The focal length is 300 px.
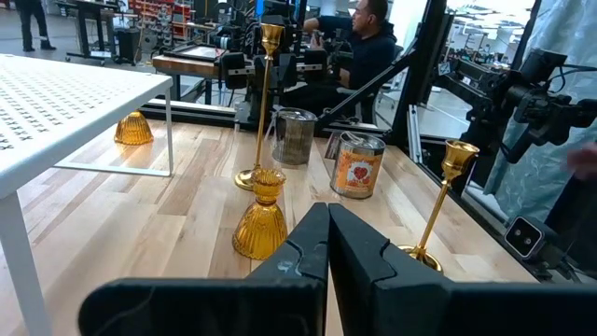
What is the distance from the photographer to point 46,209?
36.8 cm

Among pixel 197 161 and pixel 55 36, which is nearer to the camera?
pixel 197 161

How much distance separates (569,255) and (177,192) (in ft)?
1.79

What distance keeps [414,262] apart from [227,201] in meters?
0.41

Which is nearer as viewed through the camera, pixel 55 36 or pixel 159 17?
pixel 159 17

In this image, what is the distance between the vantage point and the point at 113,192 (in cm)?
42.2

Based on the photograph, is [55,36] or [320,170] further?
[55,36]

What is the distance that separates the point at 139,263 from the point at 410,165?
1.902ft

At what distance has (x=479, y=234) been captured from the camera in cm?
46.7

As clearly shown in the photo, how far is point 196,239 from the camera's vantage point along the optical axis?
1.188ft

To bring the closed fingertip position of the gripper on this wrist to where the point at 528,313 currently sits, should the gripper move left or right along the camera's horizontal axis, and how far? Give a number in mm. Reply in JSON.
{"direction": "right", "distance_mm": 17}

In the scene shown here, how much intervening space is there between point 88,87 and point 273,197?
22.8cm

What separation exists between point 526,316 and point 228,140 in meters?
0.67

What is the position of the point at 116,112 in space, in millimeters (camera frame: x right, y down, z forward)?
(-166, -52, 269)

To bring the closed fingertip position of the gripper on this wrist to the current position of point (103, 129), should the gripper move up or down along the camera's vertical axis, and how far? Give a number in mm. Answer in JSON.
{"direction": "up", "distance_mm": 53}

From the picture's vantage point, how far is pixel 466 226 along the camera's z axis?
0.48m

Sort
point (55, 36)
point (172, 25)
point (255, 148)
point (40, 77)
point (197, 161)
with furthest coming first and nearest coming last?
point (55, 36)
point (172, 25)
point (255, 148)
point (197, 161)
point (40, 77)

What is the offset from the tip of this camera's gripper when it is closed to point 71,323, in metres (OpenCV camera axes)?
(-0.200, 0.107, 0.137)

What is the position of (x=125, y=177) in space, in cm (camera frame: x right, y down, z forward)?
(-27.0, 1.1, 46.3)

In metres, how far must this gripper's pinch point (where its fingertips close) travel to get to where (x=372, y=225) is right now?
0.36

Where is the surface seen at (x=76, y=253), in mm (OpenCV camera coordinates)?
(-235, 87, 313)

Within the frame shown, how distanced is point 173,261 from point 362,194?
31.2 cm

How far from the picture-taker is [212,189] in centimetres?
47.1

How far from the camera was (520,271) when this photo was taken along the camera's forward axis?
1.307 feet

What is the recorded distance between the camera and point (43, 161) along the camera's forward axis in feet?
0.58

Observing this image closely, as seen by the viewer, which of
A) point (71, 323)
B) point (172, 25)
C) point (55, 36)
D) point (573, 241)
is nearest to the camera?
point (71, 323)

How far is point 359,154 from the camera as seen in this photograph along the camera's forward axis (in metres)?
0.48
